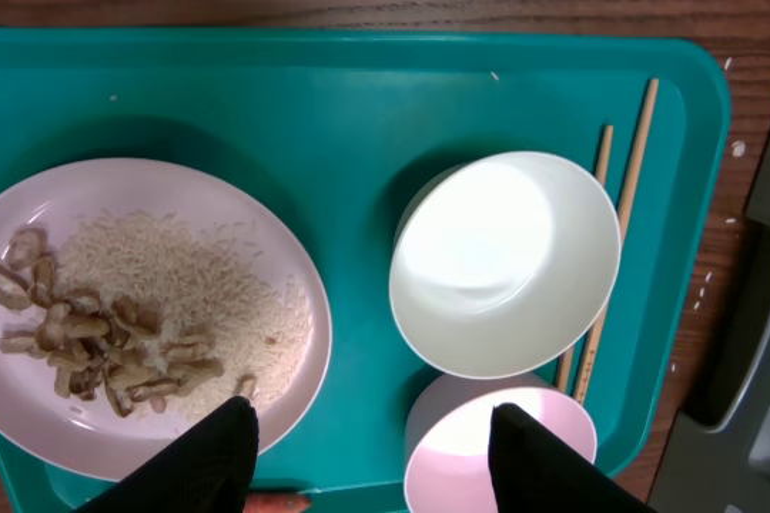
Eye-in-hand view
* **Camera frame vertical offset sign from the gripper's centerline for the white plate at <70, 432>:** Down.
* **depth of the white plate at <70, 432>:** 257 millimetres.
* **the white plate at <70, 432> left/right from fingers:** Left: 171 millimetres.
